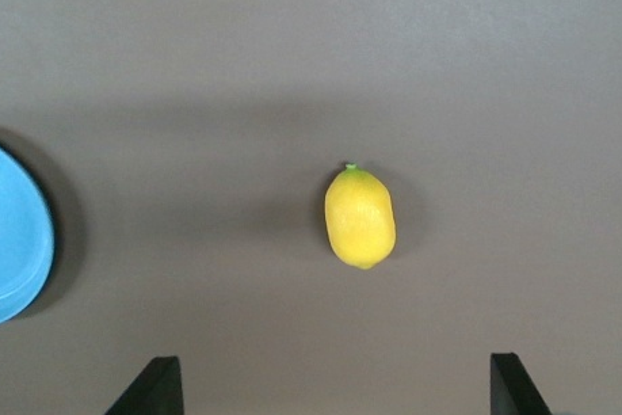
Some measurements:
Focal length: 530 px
Please estimate the real-world length of the lemon, taking its longest visible dimension.
close to 9.1 cm
Check whether the width of the lemon is under 10 cm. Return a boolean.
true
